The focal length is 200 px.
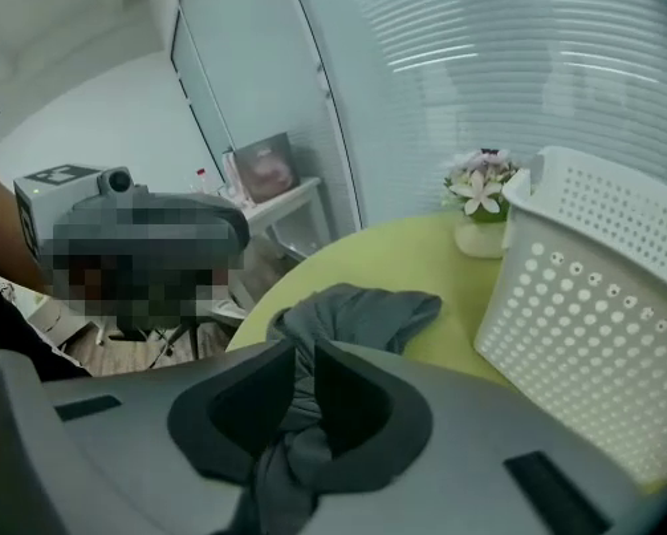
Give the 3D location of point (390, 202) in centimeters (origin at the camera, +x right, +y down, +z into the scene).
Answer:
(21.2, -23.1, 70.5)

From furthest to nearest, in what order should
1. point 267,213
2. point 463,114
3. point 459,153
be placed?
point 267,213 > point 459,153 > point 463,114

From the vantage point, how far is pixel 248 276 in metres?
1.61

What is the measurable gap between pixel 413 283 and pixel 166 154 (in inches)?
97.23

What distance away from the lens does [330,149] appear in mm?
688

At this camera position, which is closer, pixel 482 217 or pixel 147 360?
pixel 482 217

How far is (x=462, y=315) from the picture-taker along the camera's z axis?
29.5 centimetres

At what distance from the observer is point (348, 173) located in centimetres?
70.0

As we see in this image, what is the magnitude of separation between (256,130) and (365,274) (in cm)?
103.7

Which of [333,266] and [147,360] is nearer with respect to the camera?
[333,266]

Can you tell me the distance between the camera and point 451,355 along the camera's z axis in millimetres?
258

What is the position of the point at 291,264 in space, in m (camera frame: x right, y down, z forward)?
(-0.343, -0.018, 1.609)

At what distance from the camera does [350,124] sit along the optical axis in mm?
578

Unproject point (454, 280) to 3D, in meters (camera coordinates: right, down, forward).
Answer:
(0.216, 0.028, 0.345)

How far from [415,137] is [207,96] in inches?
61.46

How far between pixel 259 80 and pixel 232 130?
0.57 metres

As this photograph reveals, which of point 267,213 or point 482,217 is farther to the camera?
point 267,213

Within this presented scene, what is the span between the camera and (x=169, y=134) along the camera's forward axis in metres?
1.37

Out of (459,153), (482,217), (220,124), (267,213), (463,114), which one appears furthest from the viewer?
(220,124)

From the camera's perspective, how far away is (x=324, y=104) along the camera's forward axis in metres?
0.56

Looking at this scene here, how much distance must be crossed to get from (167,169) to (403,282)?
2.44 metres

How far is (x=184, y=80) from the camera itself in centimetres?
106.4

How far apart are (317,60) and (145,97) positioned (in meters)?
2.16
